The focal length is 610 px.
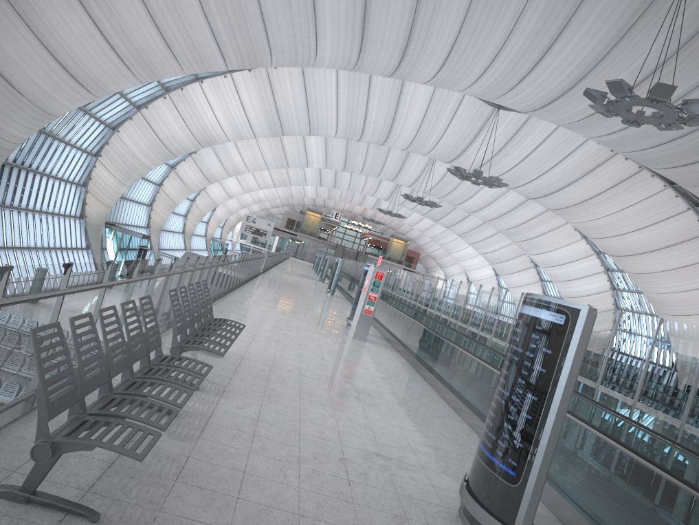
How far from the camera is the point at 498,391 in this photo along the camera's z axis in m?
4.84

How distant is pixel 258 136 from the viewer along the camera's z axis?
46852 mm

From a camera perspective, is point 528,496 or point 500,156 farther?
point 500,156

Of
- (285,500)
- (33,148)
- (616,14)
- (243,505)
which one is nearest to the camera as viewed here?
(243,505)

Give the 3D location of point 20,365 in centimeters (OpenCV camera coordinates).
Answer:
(-227, 71, 421)

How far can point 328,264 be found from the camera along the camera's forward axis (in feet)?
140

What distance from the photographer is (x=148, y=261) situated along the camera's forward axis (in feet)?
22.7

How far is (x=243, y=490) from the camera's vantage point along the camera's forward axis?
4.10 metres

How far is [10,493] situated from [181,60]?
26.8 metres

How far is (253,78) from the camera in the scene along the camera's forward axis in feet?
129

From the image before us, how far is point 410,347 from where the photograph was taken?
46.7 ft

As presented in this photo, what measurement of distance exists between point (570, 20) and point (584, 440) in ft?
70.6

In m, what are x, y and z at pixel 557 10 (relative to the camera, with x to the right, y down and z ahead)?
(7.86, -9.49, 23.00)

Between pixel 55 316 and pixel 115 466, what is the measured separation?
129cm

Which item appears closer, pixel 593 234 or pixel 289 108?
pixel 289 108

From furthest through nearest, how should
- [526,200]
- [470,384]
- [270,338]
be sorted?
[526,200] → [270,338] → [470,384]

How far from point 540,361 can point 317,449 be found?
7.22ft

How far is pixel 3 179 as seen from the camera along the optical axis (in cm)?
3164

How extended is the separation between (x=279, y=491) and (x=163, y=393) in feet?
6.38

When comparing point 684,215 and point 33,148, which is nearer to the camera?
point 33,148

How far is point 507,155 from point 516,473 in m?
41.6

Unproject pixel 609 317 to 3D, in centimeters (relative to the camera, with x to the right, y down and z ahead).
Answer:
(384, 81, 900)

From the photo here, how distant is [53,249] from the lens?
3812cm
